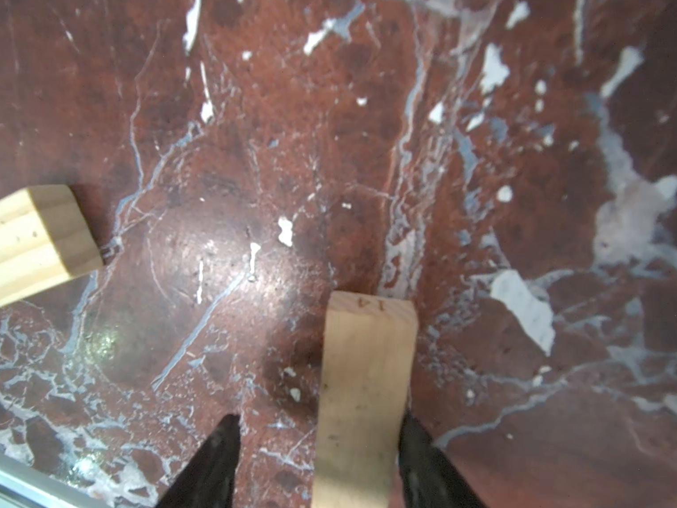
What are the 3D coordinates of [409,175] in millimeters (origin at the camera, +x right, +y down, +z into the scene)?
(19, -21, 87)

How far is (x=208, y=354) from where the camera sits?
0.353 feet

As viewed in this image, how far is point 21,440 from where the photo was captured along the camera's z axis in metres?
0.131

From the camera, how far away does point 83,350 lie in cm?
11.4

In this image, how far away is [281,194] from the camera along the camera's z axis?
0.091 meters

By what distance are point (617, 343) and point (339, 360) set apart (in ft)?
0.262

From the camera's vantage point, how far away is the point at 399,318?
0.269ft

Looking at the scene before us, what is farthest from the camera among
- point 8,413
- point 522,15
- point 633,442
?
point 8,413

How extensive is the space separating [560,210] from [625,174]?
0.61 inches

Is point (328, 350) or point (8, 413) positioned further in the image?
point (8, 413)

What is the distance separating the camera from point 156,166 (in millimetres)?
93

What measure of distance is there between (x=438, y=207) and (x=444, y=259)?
0.047 feet

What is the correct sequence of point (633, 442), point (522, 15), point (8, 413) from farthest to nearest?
point (8, 413)
point (633, 442)
point (522, 15)

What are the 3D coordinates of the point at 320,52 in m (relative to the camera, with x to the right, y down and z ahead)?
(-0.005, -0.051, 0.081)

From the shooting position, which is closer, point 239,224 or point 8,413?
point 239,224

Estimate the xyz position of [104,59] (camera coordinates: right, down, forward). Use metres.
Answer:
(-0.072, -0.056, 0.087)

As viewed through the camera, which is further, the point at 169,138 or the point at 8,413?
the point at 8,413

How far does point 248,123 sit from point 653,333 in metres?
0.127

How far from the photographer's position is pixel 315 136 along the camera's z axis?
87 millimetres

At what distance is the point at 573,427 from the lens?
99mm

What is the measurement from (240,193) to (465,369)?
0.088 meters

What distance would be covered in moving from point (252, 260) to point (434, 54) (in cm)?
7.5

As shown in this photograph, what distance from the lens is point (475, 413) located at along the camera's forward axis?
4.01 inches
